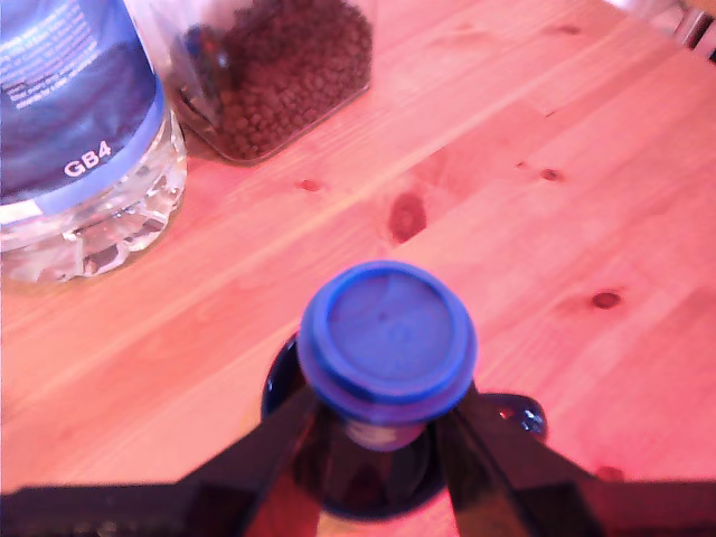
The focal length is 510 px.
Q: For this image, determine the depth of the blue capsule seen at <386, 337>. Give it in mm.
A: 91 mm
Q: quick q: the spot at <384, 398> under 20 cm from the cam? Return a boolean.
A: True
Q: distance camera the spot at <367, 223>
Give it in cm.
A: 33.3 cm
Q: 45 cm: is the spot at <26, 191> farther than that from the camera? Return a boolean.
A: False
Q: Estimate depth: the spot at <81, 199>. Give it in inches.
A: 10.1 in
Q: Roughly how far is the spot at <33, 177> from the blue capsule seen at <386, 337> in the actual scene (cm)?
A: 21.2 cm
